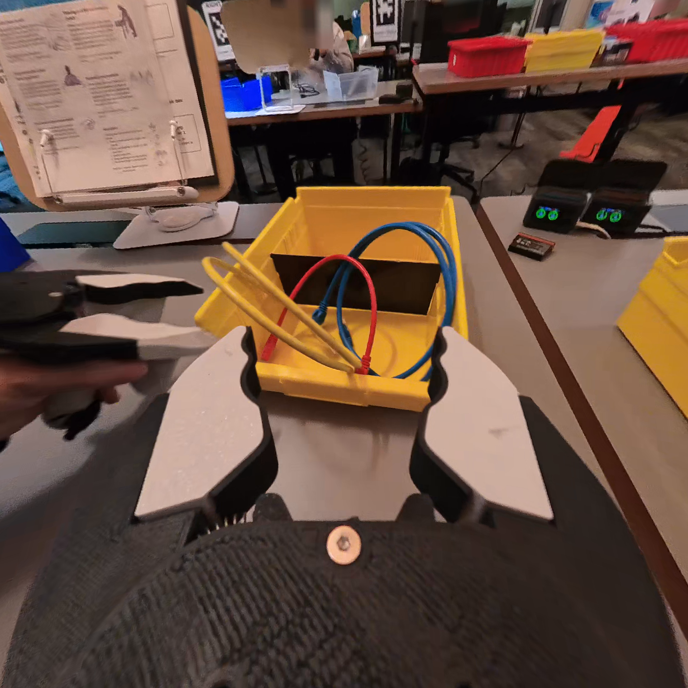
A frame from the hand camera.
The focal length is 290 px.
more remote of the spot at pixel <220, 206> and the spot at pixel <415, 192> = spot at pixel <220, 206>
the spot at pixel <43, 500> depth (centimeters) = 25
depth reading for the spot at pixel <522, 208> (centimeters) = 55
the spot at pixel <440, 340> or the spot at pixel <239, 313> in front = spot at pixel <440, 340>
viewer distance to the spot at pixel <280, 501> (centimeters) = 6
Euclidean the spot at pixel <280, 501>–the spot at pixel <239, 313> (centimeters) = 25
